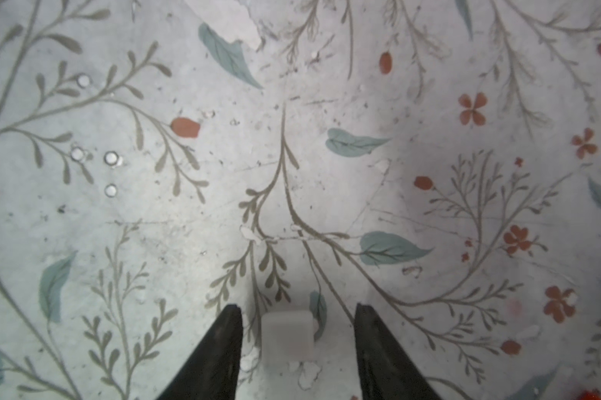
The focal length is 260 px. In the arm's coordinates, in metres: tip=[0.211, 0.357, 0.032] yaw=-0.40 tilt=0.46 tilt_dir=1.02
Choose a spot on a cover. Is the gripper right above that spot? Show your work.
Cover: pixel (288, 334)
Going straight down, the gripper lands at: (297, 303)
Error right in the image ≈ -0.003 m
Error up in the image ≈ -0.013 m
Image right, in the arm's axes = (cos(yaw), sin(yaw)) = (cos(-0.40), sin(-0.40)) = (0.921, -0.389)
Image up, in the arm's axes = (-sin(yaw), cos(yaw)) = (0.389, 0.921)
Move = error right * image right + error up * image up = -0.003 * (0.921, -0.389) + (-0.013) * (0.389, 0.921) = (-0.008, -0.011) m
Goal = tip + move = (0.211, 0.357) + (-0.008, -0.011) = (0.203, 0.346) m
Length of the move = sqrt((-0.008)^2 + (-0.011)^2) = 0.014 m
Lined up (within 0.02 m)? 0.014 < 0.02, so yes
